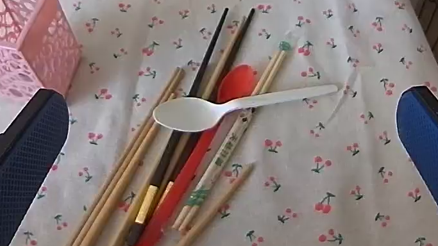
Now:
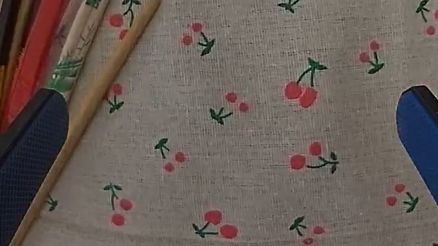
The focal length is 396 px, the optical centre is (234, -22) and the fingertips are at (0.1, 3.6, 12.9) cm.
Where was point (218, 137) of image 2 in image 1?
[281, 229]
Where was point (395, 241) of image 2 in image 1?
out of view
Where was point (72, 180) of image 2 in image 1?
out of view
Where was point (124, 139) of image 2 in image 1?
[228, 232]
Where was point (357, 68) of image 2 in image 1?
[350, 197]
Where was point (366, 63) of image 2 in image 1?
[354, 195]
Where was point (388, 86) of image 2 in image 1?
[365, 205]
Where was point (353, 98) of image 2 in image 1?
[348, 210]
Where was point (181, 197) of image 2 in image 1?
out of view
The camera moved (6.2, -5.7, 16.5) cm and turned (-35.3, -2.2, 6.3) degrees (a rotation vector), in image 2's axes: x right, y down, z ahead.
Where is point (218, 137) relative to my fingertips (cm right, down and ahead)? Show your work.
Same point in image 1: (281, 229)
Lens distortion: too large to triangulate
Depth ≈ 14.2 cm
Right of the camera ≈ -0.6 cm
Down from the camera ≈ 6.0 cm
From the fingertips = (right, down, depth) - fingertips = (-0.6, 6.0, 14.2) - (0.1, 3.6, 12.9) = (-0.7, 2.4, 1.3) cm
Is that point where the fingertips would close? no
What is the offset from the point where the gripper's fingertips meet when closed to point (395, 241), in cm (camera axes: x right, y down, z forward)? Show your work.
Same point in image 1: out of view, so can't triangulate
Depth ≈ 12.1 cm
Right of the camera ≈ 6.3 cm
Down from the camera ≈ 10.3 cm
From the fingertips = (right, down, depth) - fingertips = (6.3, 10.3, 12.1) - (0.1, 3.6, 12.9) = (6.2, 6.7, -0.8) cm
Is that point where the fingertips would close? no
